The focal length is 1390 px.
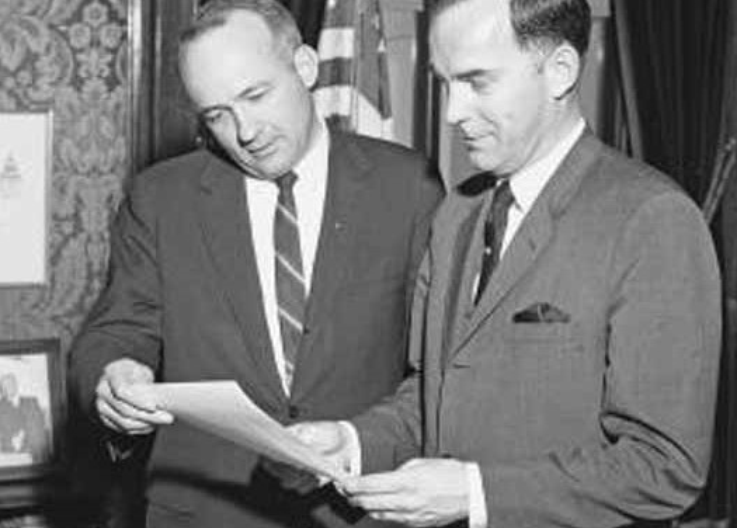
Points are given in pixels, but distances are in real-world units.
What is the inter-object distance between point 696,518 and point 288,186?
2638 millimetres

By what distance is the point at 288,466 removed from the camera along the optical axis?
212cm

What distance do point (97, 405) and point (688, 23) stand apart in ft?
9.51

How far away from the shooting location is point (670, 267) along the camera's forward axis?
1.88m

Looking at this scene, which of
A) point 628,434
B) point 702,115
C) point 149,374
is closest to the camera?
point 628,434

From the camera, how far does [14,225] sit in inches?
151

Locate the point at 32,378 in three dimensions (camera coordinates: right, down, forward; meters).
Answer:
(-0.90, 0.31, 3.72)

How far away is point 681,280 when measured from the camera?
187 cm

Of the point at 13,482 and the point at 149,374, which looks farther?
the point at 13,482

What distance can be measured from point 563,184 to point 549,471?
42cm

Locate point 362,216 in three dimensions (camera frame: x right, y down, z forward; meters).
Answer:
(-0.01, -0.09, 2.68)

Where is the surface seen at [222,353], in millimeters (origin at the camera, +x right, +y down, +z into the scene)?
(-276, 168, 2614)

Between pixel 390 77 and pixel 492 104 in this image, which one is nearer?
pixel 492 104

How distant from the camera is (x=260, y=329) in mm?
2592

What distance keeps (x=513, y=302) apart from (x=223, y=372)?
81cm

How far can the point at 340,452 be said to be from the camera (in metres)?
2.24

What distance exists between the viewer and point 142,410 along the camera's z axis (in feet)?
7.38

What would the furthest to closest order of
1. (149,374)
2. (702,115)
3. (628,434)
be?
(702,115)
(149,374)
(628,434)

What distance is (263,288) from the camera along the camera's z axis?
2629 mm

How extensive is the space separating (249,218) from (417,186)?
35cm

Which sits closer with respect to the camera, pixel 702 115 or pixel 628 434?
pixel 628 434

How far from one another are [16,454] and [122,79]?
1083 millimetres

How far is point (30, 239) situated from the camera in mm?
3851
